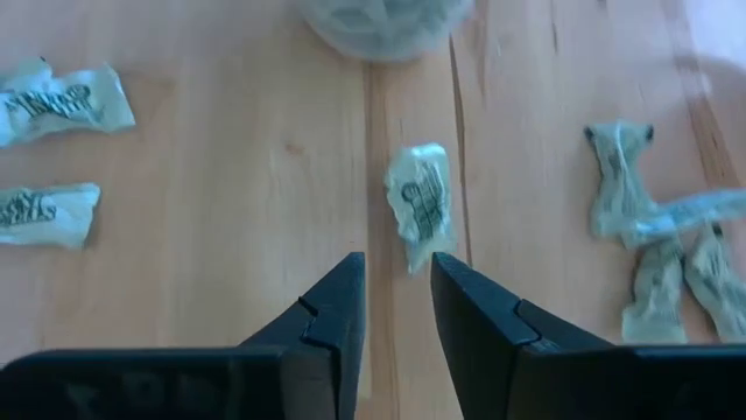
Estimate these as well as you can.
teleop check: sideways distance from claw to the pale green sachet at 48,214?
A) right: 14.1cm B) left: 14.1cm
=> B
How far should the end effector advance along its axis to be level with the pale green sachet at 48,214?
A) 4.6cm B) 7.8cm C) 2.7cm
=> A
